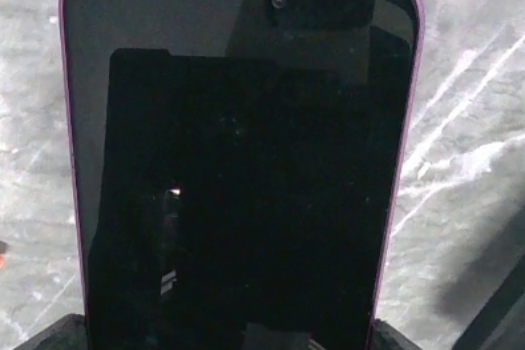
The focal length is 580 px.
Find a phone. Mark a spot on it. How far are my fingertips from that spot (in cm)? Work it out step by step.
Where the fingertips would meet: at (231, 329), depth ≈ 14.9 cm
Phone: at (242, 52), depth ≈ 11.1 cm
Ahead = object depth − fingertip depth = 11.1 − 14.9 = -3.8 cm
Right of the fingertips ≈ 0.4 cm
Down from the fingertips ≈ -5.8 cm
Distance = √(ahead² + right² + down²) = √((-3.8)² + 0.4² + (-5.8)²) = 6.9 cm
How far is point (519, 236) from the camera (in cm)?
26.7
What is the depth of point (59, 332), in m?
0.13
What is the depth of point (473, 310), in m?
0.29
